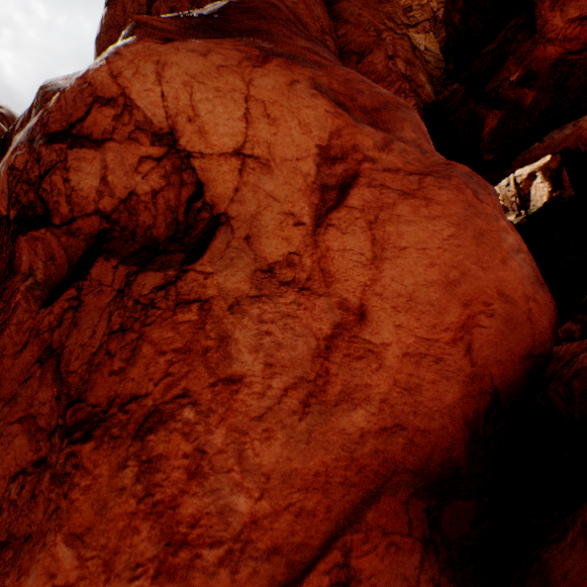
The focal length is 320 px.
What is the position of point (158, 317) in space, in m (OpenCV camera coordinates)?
(-2.59, 0.46, 6.12)

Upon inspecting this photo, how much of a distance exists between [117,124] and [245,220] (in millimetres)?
3956

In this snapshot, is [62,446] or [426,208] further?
[426,208]

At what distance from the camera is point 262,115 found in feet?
25.4

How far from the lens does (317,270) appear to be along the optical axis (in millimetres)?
6351

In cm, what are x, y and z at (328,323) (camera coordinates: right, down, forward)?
(67, 57, 600)

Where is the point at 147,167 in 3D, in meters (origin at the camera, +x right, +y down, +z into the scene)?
(-3.41, -2.95, 7.51)

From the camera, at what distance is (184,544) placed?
14.5ft

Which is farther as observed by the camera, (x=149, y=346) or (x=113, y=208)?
(x=113, y=208)

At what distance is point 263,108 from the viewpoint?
25.6 ft

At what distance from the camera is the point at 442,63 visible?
22.9 meters

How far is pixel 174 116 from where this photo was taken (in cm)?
754

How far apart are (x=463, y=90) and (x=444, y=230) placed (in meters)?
15.9

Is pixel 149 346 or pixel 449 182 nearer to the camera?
pixel 149 346

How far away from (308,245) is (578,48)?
18.2m

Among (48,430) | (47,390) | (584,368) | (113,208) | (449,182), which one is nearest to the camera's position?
(584,368)

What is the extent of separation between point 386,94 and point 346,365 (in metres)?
7.87

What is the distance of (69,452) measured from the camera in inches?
202

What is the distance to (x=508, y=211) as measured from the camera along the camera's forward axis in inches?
1947

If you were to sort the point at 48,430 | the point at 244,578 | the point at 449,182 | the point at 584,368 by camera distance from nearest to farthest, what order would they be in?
the point at 244,578 → the point at 584,368 → the point at 48,430 → the point at 449,182

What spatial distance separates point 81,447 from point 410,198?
327 inches

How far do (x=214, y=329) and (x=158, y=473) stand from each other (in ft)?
7.95

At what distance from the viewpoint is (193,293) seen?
624cm
